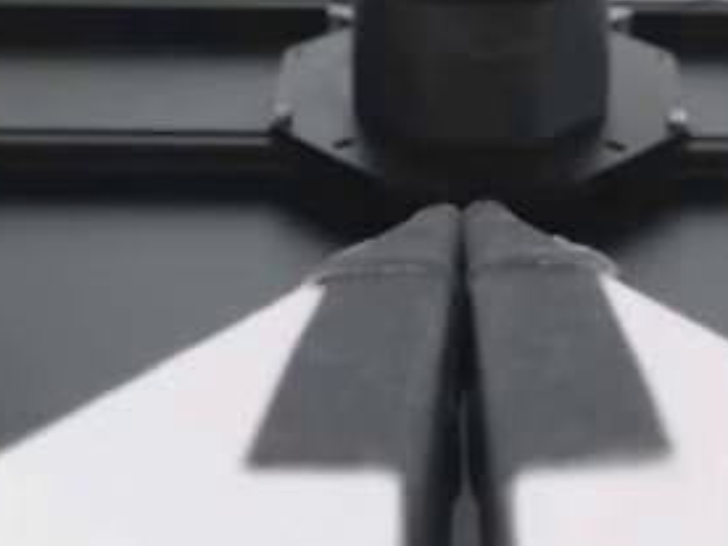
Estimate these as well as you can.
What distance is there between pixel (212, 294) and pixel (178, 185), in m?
My estimate is 0.098 m.
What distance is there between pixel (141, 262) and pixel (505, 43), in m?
My estimate is 0.187 m.
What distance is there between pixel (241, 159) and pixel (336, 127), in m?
My estimate is 0.047 m.
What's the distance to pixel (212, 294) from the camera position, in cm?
About 71.2 cm from the camera.
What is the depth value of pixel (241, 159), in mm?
It's 800 mm away.
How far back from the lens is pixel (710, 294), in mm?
700 mm or so.
